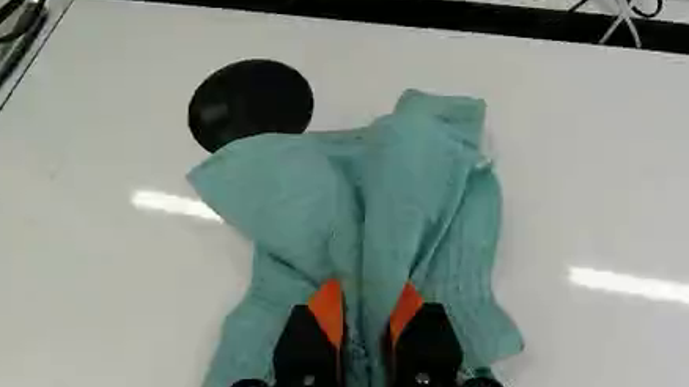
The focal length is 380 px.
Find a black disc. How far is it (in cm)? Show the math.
Location: (247, 103)
Edges: (187, 115), (310, 88)
Size in pixels = sqrt((310 - 187)^2 + (115 - 88)^2) = 126 px
Real size: about 8.9 cm
Depth = focal length * real size / size in pixels = 380 * 8.9 / 126 = 26.8 cm
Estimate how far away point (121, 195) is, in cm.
24.1
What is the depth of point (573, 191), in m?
0.236
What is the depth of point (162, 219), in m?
0.234
